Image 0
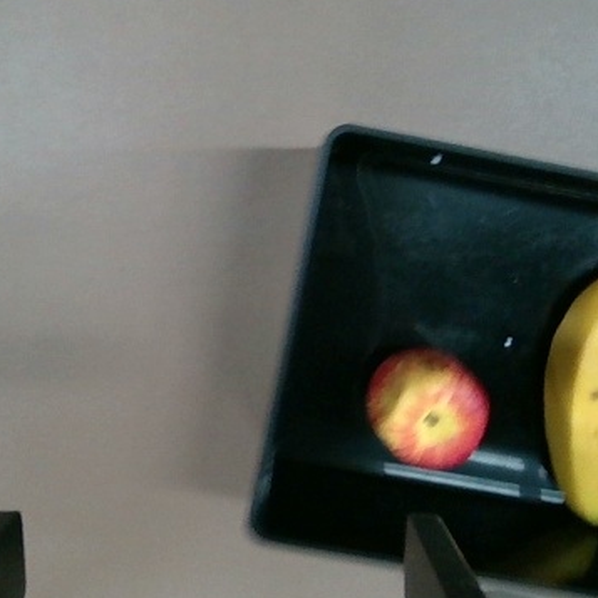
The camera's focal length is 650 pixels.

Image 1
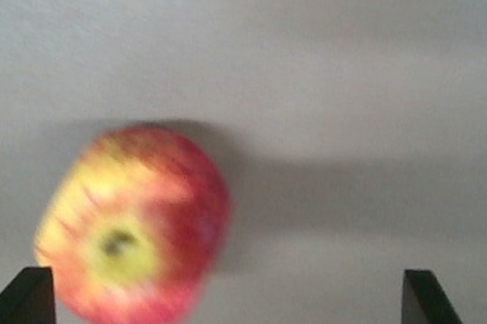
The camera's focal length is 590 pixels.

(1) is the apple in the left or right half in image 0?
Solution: Right
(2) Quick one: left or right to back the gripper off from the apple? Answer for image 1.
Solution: Right
